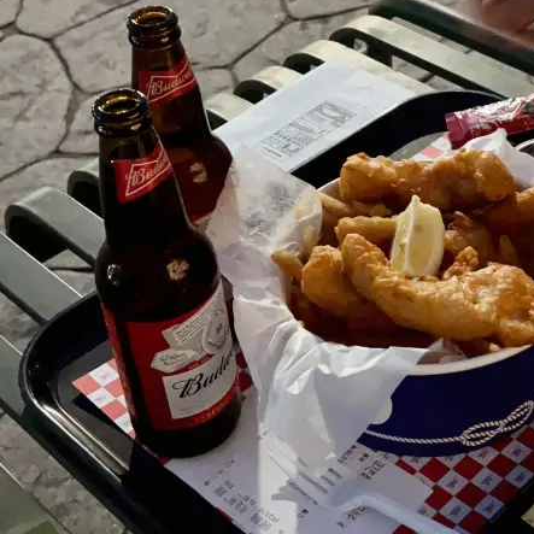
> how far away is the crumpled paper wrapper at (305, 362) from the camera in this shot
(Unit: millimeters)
838
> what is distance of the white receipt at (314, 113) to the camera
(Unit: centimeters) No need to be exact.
120
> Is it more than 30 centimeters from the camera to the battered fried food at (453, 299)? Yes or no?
yes
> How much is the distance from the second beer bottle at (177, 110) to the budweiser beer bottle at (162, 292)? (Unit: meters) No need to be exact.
0.15
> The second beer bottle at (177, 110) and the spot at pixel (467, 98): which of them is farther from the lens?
spot at pixel (467, 98)
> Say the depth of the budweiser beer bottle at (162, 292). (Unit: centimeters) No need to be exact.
87
